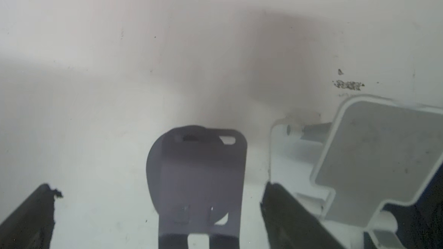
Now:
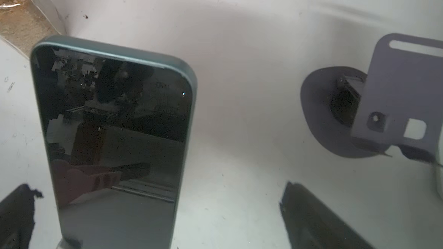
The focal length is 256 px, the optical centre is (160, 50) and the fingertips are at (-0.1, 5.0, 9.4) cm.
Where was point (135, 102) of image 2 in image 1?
out of view
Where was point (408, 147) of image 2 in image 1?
[214, 235]
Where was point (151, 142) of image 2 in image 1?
out of view
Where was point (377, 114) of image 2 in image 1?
[183, 205]
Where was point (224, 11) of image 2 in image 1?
[73, 78]
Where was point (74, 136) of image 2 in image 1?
out of view
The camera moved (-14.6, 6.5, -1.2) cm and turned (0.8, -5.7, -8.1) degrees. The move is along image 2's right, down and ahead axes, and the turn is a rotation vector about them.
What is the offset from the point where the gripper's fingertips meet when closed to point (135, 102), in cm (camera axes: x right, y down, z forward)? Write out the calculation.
Match in image 1: out of view, so can't triangulate
Depth by eye ≈ 10.4 cm
Right of the camera = (x - centre x) · depth / focal length = (135 - 160) · 10.4 / 256 = -1.0 cm
Down from the camera = (y - centre y) · depth / focal length = (102 - 50) · 10.4 / 256 = 2.1 cm
Offset = (right, down, depth) - fingertips = (-1.0, 2.1, 10.4) - (-0.1, 5.0, 9.4) = (-0.9, -2.9, 1.0) cm
Between the fingers? no
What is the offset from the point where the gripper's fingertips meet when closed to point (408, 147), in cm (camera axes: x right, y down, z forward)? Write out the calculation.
Match in image 1: (214, 235)
Lens distortion: small
Corrected for the turn = (214, 235) rotated by (-0.8, 5.7, 8.1) degrees = (214, 252)
Disparity in x = 214 - 408 = -194 px
Pixels from centre = 214 - 160 = 54 px
Depth = (focal length · move right - pixels from centre · move ahead) / disparity = (256 · (-14.6) - 54 · (-1.2)) / (-194) = (-3737.6 - (-64.8)) / (-194) = -3672.8 / (-194) = 18.9 cm
Right of the camera ≈ 18.4 cm
Down from the camera ≈ 6.8 cm
Offset = (right, down, depth) - fingertips = (18.4, 6.8, 18.9) - (-0.1, 5.0, 9.4) = (18.5, 1.8, 9.5) cm
Between the fingers? no
